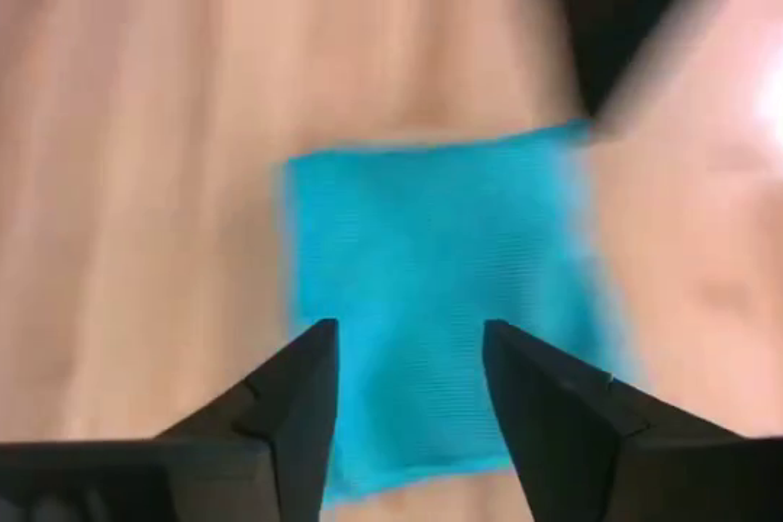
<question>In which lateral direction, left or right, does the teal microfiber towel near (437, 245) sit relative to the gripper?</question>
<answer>right</answer>
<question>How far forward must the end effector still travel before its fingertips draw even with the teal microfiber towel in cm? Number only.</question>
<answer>11.2</answer>
